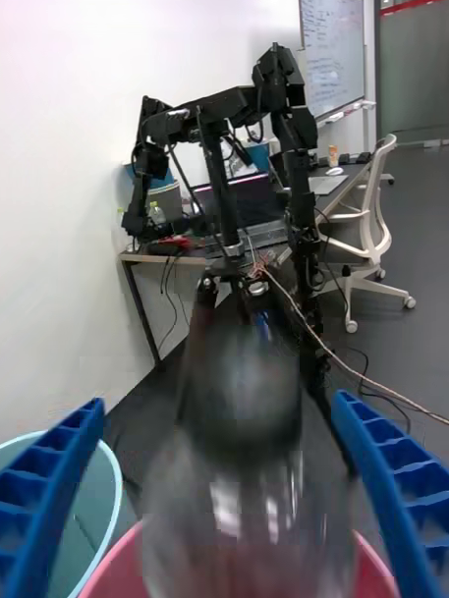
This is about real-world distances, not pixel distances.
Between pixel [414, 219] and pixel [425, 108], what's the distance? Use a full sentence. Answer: Taking depth into account, pixel [414, 219] and pixel [425, 108] are 10 ft apart.
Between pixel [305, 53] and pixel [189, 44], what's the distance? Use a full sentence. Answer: Taking depth into account, pixel [305, 53] and pixel [189, 44] are 3 ft apart.
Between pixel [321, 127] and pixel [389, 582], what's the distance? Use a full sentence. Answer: Taking depth into account, pixel [321, 127] and pixel [389, 582] are 11 ft apart.
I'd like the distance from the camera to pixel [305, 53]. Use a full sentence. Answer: The camera sees pixel [305, 53] at a depth of 9 ft.
